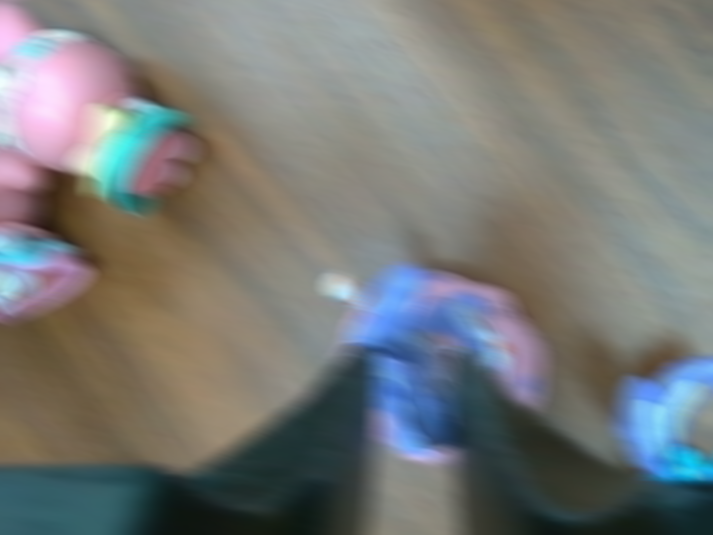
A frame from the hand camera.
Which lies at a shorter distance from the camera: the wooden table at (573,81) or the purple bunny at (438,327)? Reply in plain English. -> The purple bunny is closest.
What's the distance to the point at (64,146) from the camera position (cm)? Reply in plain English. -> 21.3 cm or so.
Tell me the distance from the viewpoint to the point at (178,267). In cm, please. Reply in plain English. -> It's 24.3 cm away.
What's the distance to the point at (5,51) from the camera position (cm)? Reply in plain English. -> 21.7 cm, roughly.
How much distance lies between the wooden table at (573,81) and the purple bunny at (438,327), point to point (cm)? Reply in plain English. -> 9.5 cm
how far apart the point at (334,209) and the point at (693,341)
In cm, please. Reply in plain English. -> Estimated: 12.2 cm.
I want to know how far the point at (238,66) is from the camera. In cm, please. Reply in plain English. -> I'd estimate 22.9 cm.
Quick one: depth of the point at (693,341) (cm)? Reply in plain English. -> Looks like 19.6 cm.
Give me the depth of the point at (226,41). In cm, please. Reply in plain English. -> That's 22.9 cm.
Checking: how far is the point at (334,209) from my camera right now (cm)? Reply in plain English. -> It's 22.4 cm away.
